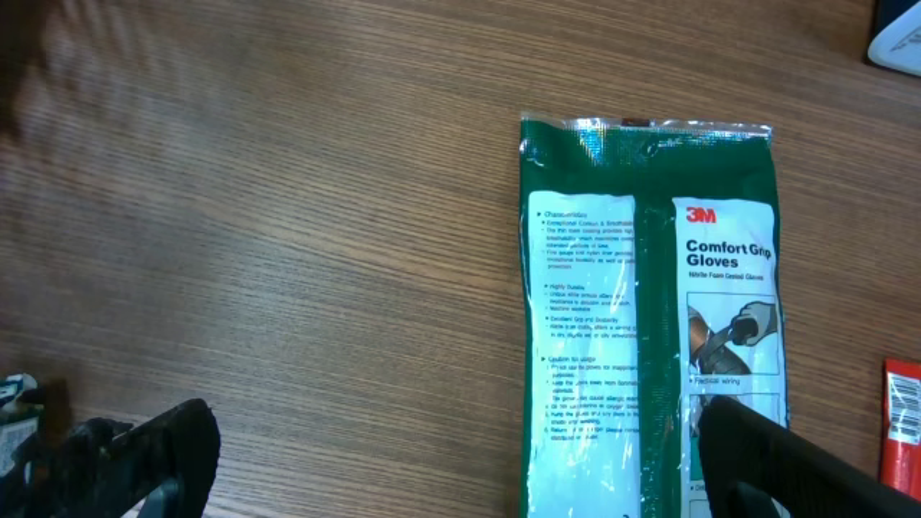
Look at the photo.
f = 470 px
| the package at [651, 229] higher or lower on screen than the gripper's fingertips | higher |
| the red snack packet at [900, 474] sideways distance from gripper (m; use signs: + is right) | 0.216 |
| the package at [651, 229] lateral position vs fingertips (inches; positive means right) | 3.7 |
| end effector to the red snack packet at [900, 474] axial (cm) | 8.8 |
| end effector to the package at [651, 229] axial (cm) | 14.2 |
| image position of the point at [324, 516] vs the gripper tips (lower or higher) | lower |
